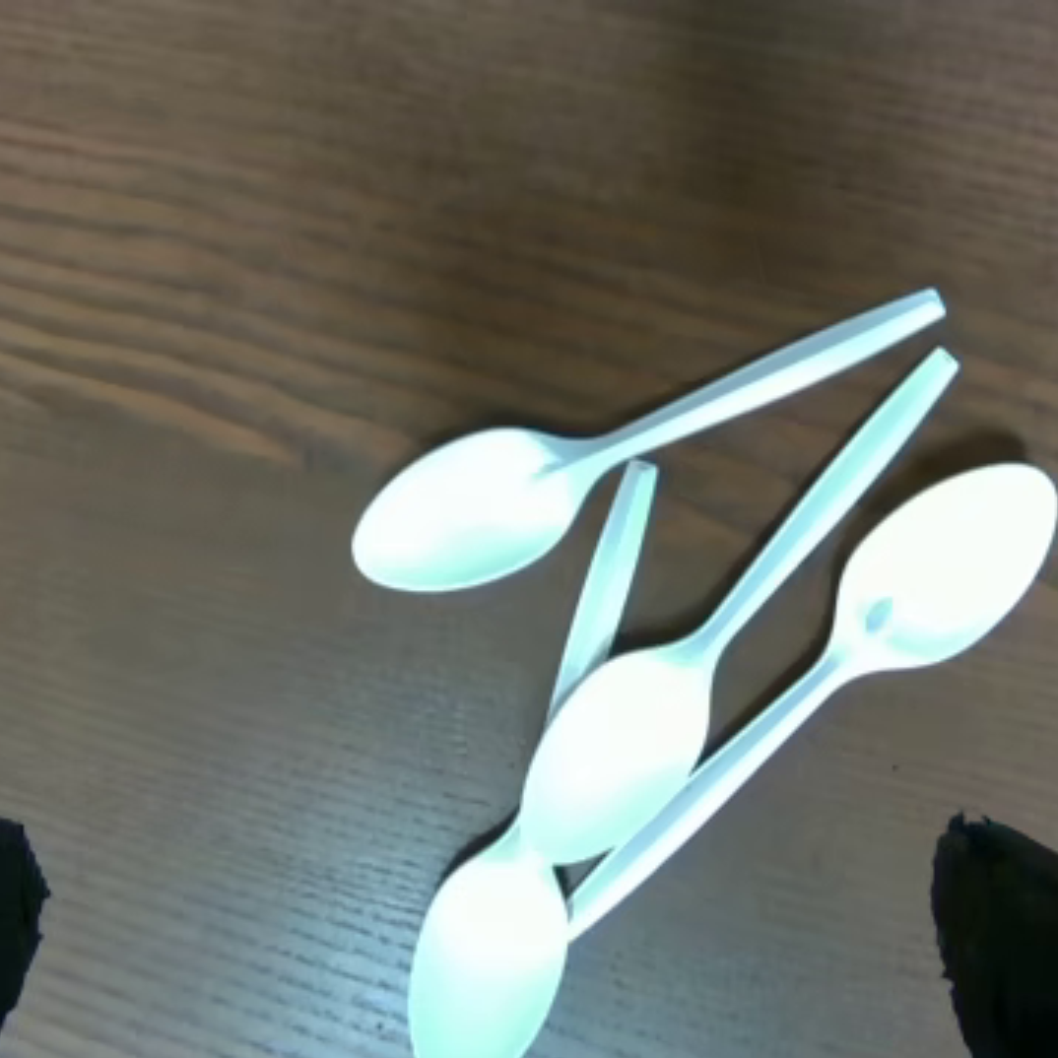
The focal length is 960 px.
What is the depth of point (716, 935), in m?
0.250
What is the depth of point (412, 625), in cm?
25.9
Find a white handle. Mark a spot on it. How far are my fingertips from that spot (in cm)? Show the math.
Where the fingertips would meet: pixel (461, 874), depth ≈ 9.5 cm
White handle: pixel (843, 344), depth ≈ 25.4 cm
Ahead = object depth − fingertip depth = 25.4 − 9.5 = 15.9 cm
Right of the fingertips ≈ 10.0 cm
Down from the fingertips ≈ -8.4 cm
Total distance = √(ahead² + right² + down²) = √(15.9² + 10.0² + (-8.4)²) = 20.6 cm
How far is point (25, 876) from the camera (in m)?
0.096
